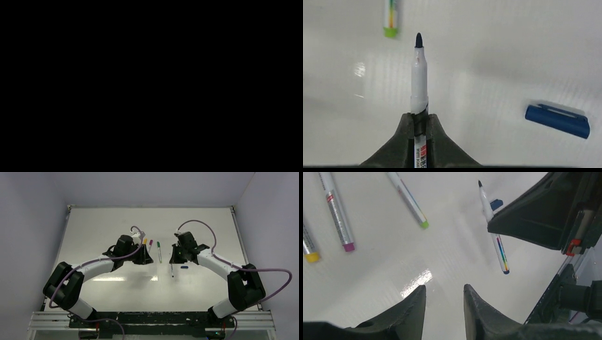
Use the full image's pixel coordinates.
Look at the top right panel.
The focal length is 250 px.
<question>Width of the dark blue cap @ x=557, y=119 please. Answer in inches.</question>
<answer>The dark blue cap @ x=557, y=119: about 0.6 in.</answer>
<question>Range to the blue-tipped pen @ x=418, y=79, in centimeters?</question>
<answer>The depth is 13.0 cm.</answer>
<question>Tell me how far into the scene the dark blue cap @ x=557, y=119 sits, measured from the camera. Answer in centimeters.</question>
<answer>Roughly 17.2 cm.</answer>
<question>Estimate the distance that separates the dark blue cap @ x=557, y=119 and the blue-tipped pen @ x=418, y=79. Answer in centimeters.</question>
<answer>About 10.6 cm.</answer>
